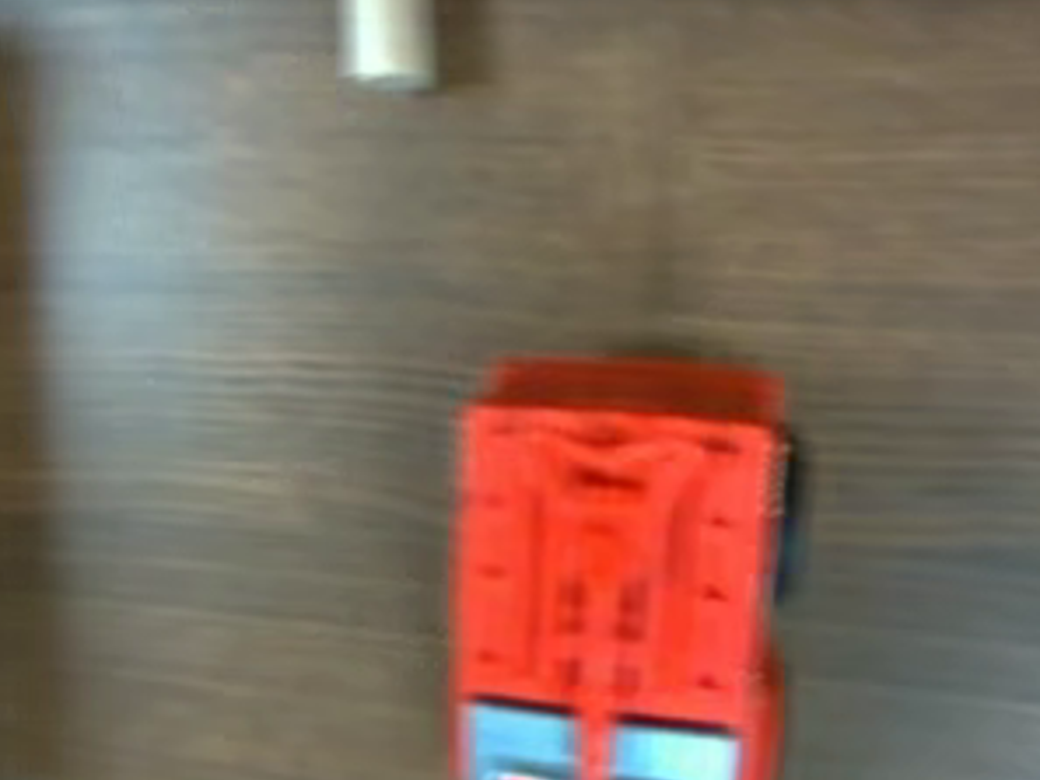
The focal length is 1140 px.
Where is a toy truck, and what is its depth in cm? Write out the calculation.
Position in the image: (632, 477)
Opposite edges: (456, 614), (764, 628)
Apparent size = √((764 - 456)² + (628 - 614)²) = 308 px
Physical size ≈ 4.6 cm
Distance from the camera = focal length × physical size / apparent size = 1140 × 4.6 / 308 = 17.0 cm
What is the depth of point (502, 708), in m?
0.17
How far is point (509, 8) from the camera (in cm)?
22.3
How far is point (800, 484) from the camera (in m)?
0.23
